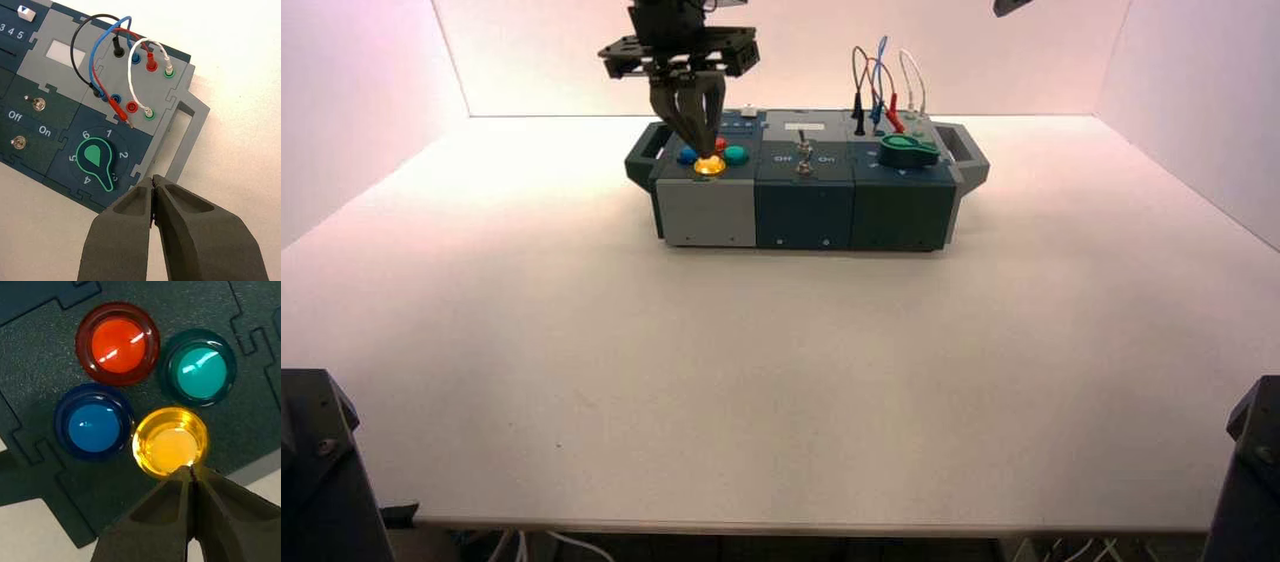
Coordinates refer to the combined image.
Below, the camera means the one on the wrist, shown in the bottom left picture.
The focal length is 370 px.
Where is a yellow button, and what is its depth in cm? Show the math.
Pixel: (170, 441)
Edge pixels: (133, 455), (206, 426)
Span in the image = sqrt((206 - 133)^2 + (455 - 426)^2) = 79 px
Real span: about 3.3 cm
Depth = focal length * real span / span in the image = 370 * 3.3 / 79 = 15.5 cm
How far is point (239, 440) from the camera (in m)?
0.165
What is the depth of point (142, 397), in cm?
15.4
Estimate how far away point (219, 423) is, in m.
0.161
